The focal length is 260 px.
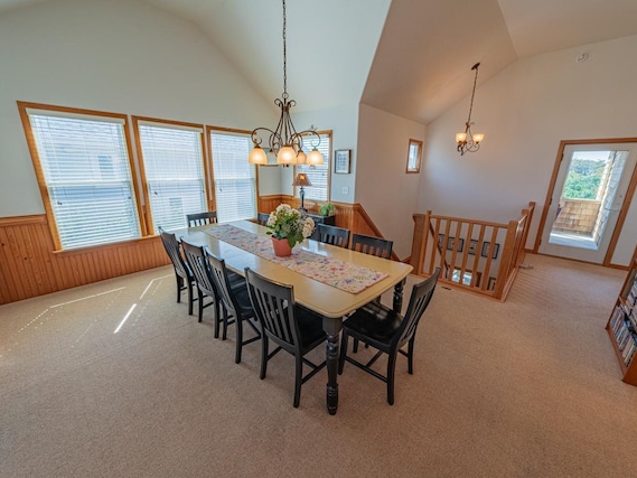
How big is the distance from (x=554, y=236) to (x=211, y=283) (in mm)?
5995

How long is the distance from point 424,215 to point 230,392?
3.06 metres

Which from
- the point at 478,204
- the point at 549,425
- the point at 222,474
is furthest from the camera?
the point at 478,204

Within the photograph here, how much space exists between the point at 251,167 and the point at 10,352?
3.78 metres

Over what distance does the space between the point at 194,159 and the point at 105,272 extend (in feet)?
6.76

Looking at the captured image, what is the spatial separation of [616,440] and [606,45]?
547cm

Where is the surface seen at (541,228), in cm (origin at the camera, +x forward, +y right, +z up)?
(490, 423, 20)

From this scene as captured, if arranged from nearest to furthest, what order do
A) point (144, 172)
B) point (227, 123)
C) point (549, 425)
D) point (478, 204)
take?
1. point (549, 425)
2. point (144, 172)
3. point (227, 123)
4. point (478, 204)

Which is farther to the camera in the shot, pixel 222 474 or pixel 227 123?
pixel 227 123

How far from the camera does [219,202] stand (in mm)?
4573

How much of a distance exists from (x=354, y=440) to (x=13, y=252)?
13.2 ft

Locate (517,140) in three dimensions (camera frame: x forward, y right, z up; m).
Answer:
(4.84, 3.74, 1.86)

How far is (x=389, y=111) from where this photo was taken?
439cm

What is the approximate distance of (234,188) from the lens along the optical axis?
472 cm

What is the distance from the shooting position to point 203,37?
3.85m

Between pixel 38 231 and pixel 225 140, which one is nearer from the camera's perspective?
pixel 38 231

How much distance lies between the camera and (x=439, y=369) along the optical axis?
2113mm

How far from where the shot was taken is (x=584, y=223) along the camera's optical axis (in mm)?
4655

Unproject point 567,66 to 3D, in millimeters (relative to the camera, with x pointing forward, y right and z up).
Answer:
(4243, 4092, 2844)

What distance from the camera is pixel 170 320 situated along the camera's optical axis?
2730 mm

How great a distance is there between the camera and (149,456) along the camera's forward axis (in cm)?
148

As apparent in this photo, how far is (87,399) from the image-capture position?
183 centimetres

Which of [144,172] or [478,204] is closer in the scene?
[144,172]
